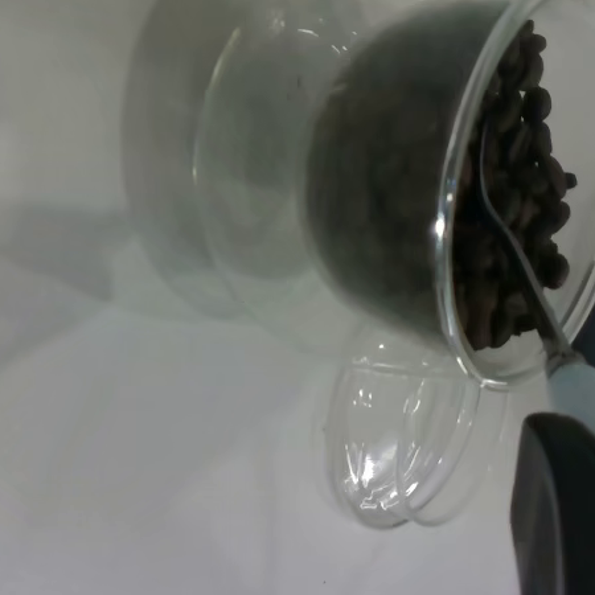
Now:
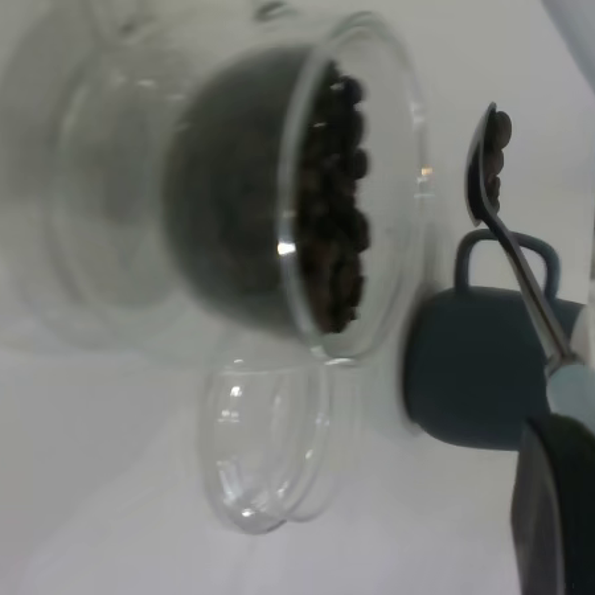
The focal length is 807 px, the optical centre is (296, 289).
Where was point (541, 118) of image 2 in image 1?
out of view
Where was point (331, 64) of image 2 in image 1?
[527, 25]
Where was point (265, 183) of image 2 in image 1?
[425, 165]
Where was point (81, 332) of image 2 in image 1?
[208, 303]
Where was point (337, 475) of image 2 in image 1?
[474, 477]
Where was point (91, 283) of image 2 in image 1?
[224, 252]
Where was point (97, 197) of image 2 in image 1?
[239, 158]
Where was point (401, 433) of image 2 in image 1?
hidden
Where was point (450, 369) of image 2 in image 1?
out of view
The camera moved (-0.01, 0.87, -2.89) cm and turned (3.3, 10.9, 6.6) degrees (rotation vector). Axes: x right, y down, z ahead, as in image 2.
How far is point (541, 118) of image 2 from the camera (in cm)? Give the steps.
Same point in image 1: out of view, so can't triangulate
Estimated depth ≈ 70.5 cm
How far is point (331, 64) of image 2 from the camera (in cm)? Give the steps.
Same point in image 1: (527, 25)
Lens distortion: small
Without the rotation = (527, 25) rotated by (-3.3, -10.9, -6.6) degrees = (338, 68)
Parallax in x = 338 - 331 = 7 px, too small to triangulate
Estimated depth ≈ 19.7 cm
